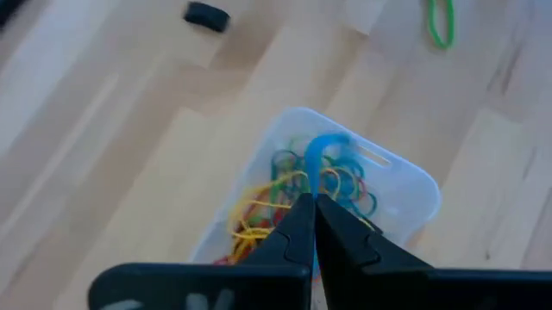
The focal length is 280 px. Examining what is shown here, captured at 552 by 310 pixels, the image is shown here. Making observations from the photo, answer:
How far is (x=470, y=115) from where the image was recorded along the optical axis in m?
0.29

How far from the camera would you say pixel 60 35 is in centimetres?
32.4

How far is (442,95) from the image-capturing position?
29.6cm

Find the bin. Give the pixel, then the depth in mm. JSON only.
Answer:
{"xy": [405, 194], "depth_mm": 278}

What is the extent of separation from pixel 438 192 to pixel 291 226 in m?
0.26

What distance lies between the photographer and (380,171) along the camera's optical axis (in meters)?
0.28

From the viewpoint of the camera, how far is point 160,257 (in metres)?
0.27

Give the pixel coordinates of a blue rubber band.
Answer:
(326,154)

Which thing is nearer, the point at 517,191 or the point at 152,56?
the point at 517,191

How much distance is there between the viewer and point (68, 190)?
0.947 feet

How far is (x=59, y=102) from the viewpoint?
0.31 meters

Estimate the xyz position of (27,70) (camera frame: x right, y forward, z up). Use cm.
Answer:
(-28.8, 31.7, 10.1)

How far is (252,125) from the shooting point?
0.971ft

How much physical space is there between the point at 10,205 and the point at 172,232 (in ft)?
0.58

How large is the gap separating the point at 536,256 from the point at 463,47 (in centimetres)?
22.3

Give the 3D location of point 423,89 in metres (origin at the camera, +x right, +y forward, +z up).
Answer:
(0.156, 0.298, 0.074)

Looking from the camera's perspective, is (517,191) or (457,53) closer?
(517,191)

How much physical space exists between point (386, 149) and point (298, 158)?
9.2 centimetres
